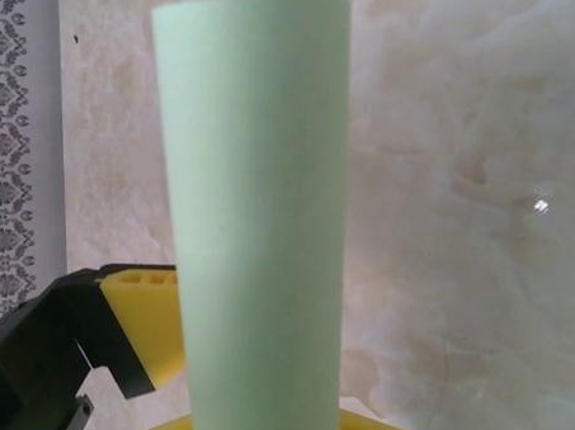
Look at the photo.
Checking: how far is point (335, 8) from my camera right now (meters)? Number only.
0.045

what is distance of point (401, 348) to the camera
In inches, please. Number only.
7.9

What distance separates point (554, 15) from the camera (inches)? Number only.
6.0

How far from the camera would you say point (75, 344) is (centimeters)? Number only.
20.1

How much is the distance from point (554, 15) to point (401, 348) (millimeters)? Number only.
127

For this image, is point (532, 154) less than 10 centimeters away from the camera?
nope

